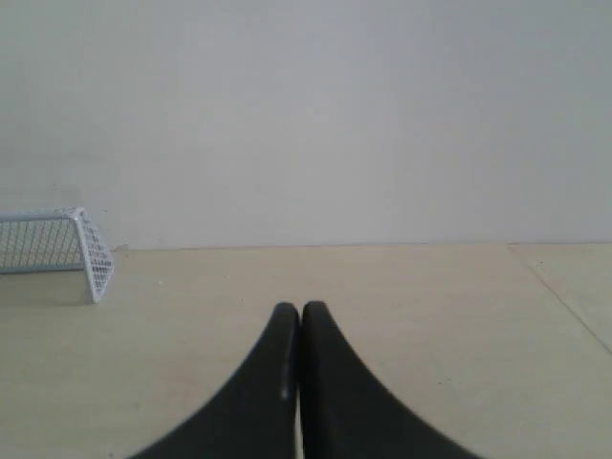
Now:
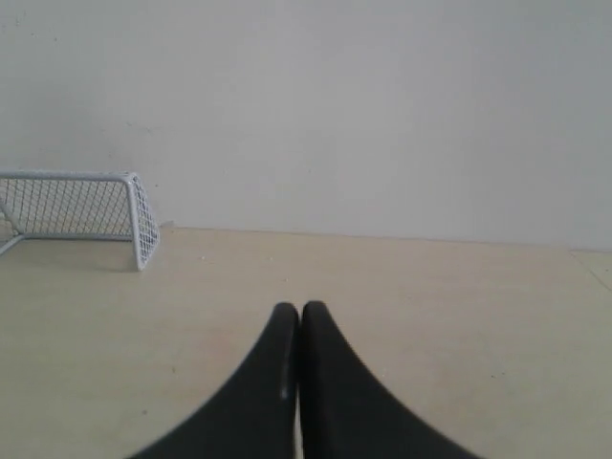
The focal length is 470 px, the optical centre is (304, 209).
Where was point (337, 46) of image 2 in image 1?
[277, 67]
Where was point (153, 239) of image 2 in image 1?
[107, 268]
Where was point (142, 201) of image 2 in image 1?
[91, 234]
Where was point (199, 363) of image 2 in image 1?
[161, 399]
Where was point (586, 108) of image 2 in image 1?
[515, 114]
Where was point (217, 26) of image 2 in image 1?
[155, 52]
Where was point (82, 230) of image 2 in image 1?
[33, 263]
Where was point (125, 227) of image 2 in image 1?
[77, 256]
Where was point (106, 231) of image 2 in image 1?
[58, 262]
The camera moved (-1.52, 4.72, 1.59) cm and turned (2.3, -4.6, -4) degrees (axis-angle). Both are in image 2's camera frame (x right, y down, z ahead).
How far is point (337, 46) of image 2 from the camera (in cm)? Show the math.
Same point in image 1: (277, 67)
Lens distortion: small
Without the rotation = (277, 67) rotated by (-2.3, 4.6, 4) degrees = (324, 87)
Shift in y = 87 - 46 = 41 px
Pixels from centre = 87 - 209 = -122 px
Depth = (focal length * move down - pixels from centre * move ahead) / shift = (470 * 4.72 - (-122) * 1.59) / 41 = (2218.4 - (-193.98)) / 41 = 2412.38 / 41 = 58.8 cm
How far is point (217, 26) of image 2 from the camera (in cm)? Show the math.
Same point in image 1: (155, 52)
Lens distortion: small
Without the rotation = (155, 52) rotated by (-2.3, 4.6, 4) degrees = (207, 67)
Shift in y = 67 - 26 = 41 px
Pixels from centre = 67 - 209 = -142 px
Depth = (focal length * move down - pixels from centre * move ahead) / shift = (470 * 4.72 - (-142) * 1.59) / 41 = (2218.4 - (-225.78)) / 41 = 2444.18 / 41 = 59.6 cm
